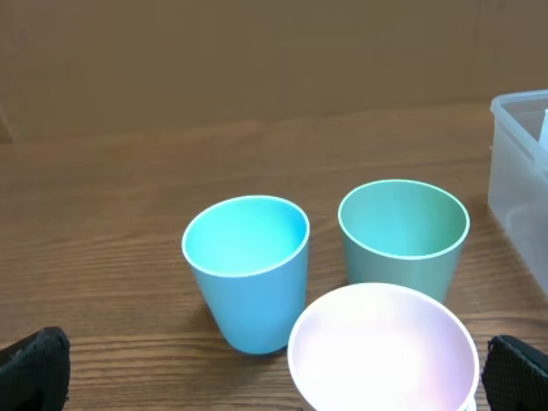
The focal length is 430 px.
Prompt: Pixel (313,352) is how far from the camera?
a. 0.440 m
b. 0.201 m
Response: b

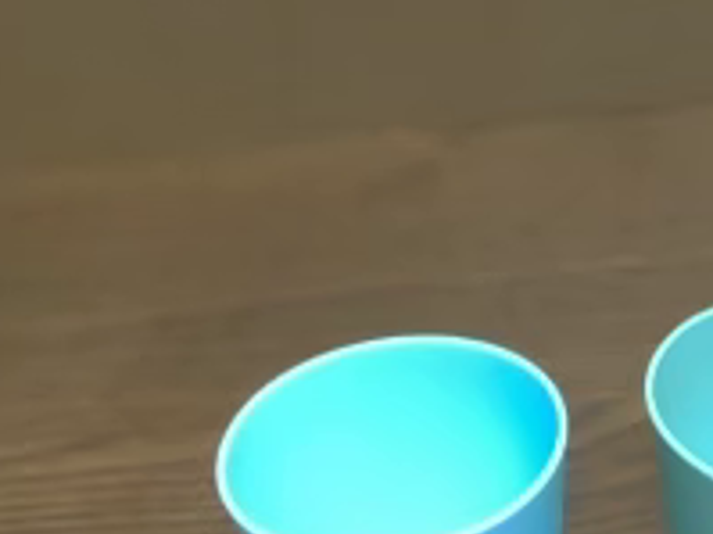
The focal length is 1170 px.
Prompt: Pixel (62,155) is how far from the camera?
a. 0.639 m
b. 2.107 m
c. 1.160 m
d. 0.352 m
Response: a

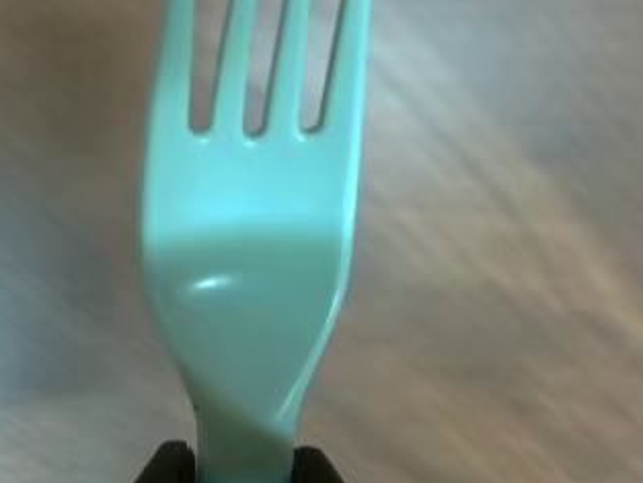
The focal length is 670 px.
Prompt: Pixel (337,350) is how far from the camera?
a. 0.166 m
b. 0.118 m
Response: a

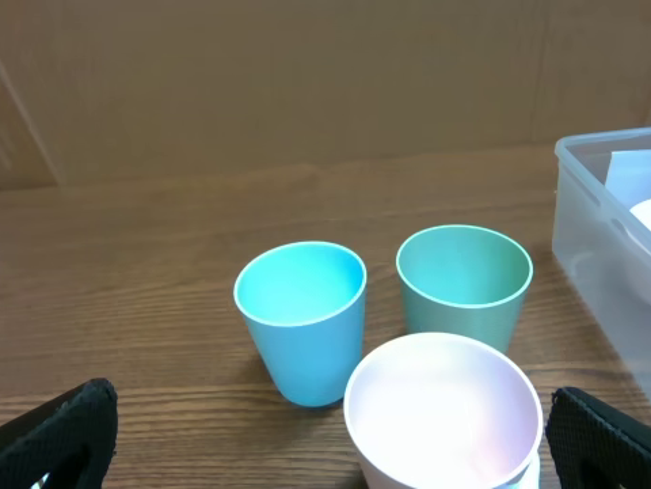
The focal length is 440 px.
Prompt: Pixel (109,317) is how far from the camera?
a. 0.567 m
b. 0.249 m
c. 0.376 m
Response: c

